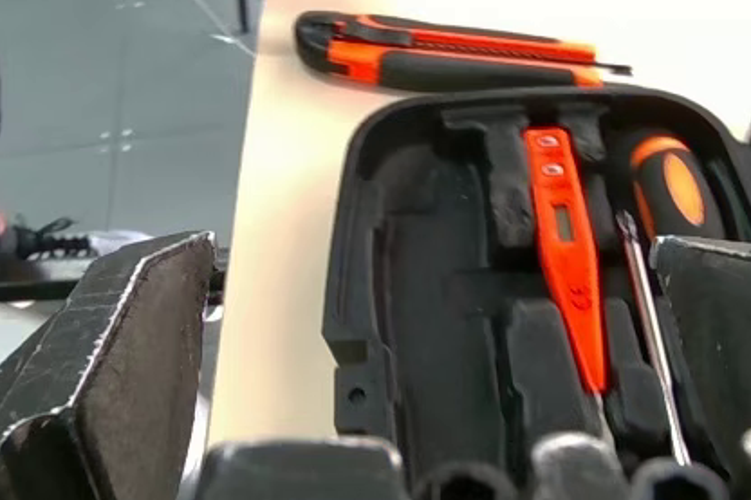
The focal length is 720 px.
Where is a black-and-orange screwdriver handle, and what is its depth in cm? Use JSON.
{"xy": [672, 192], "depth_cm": 24.4}
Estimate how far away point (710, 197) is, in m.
0.245
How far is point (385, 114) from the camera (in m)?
0.264
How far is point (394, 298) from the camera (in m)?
0.243
